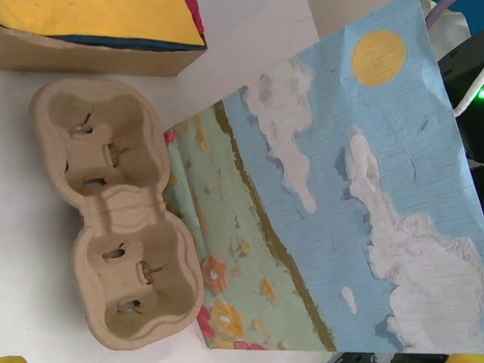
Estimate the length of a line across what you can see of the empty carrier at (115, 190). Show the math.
Actual size ≈ 20.8 cm
Opposite edges: (85, 80), (156, 340)
Apparent size = √((156 − 85)² + (340 − 80)²) = 270 px
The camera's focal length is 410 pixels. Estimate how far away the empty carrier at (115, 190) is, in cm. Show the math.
Depth = focal length × actual size / apparent size = 410 × 20.8 / 270 = 31.6 cm
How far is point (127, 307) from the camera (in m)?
0.35
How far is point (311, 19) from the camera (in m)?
0.69
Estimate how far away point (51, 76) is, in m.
0.35
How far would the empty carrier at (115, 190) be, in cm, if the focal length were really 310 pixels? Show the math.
Depth = focal length × actual size / apparent size = 310 × 20.8 / 270 = 23.9 cm
